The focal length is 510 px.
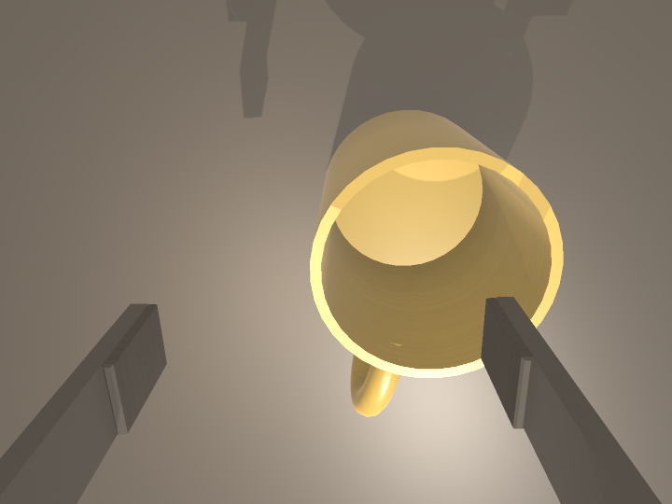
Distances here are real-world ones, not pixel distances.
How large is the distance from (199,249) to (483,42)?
5.51 inches

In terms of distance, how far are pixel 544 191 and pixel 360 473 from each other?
0.166 metres

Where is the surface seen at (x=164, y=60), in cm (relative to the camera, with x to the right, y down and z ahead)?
(-6.4, -7.2, 19.3)

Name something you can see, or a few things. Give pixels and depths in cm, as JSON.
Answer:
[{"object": "mug", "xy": [425, 250], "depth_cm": 21.5}]

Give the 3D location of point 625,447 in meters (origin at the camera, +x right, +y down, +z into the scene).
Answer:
(0.144, 0.097, 0.255)

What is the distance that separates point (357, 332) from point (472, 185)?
0.087 m

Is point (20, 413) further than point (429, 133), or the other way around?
point (20, 413)

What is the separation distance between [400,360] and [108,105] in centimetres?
14.8

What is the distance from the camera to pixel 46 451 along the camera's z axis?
80 millimetres

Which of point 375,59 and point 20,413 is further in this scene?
point 20,413

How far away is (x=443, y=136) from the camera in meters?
0.139

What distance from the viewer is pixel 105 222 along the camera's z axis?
0.715 ft

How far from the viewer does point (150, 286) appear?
0.750 feet

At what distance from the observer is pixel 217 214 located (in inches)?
8.48

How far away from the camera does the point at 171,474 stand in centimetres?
26.9

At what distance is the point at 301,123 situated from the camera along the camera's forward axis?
0.659ft

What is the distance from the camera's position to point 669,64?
18.9 cm

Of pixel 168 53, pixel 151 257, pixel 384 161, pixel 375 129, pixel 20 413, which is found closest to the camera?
pixel 384 161
